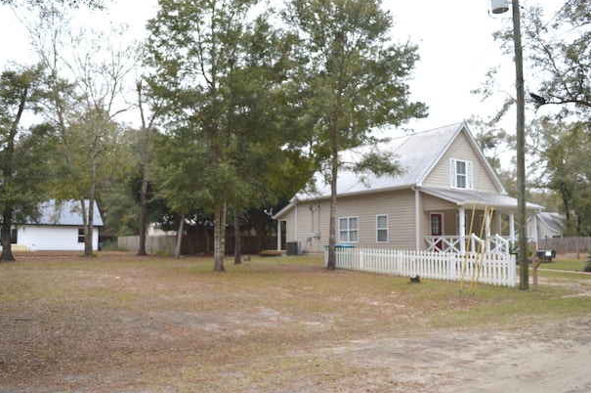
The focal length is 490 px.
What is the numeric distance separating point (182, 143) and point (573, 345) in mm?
13471

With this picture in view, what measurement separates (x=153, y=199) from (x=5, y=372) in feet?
90.4

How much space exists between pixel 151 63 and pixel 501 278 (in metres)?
13.6

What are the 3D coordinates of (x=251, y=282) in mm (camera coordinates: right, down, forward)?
(-1357, 2640, 15156)

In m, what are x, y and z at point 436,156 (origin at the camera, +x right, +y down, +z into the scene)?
(6.81, -1.92, 23.68)

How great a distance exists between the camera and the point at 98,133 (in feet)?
97.8

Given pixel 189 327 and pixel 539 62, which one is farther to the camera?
pixel 539 62

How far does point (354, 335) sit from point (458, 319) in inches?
104

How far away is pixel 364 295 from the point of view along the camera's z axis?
494 inches

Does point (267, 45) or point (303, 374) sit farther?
point (267, 45)

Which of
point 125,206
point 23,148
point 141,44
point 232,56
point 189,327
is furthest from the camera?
point 125,206

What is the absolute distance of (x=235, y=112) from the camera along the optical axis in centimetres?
1756

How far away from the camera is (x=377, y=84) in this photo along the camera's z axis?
18565 millimetres

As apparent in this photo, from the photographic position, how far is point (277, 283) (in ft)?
48.3

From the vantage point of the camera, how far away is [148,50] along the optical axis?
1745cm

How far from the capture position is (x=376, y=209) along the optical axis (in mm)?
25325

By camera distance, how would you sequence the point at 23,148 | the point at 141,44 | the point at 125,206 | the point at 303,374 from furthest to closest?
the point at 125,206, the point at 141,44, the point at 23,148, the point at 303,374

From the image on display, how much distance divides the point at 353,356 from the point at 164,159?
41.6 ft

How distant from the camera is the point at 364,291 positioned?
13194 millimetres

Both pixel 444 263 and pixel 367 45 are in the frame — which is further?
pixel 367 45

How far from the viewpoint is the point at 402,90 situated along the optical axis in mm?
18608

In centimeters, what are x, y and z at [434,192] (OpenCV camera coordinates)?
(630, -20, 2220)

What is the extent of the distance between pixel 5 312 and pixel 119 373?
15.2 ft
